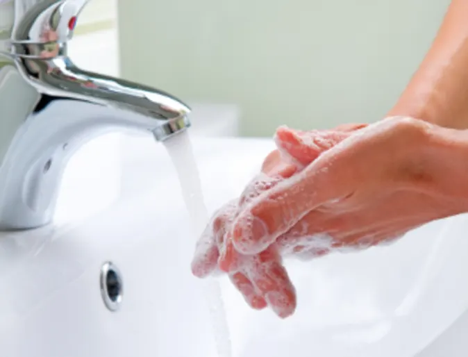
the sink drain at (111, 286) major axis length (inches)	1.1
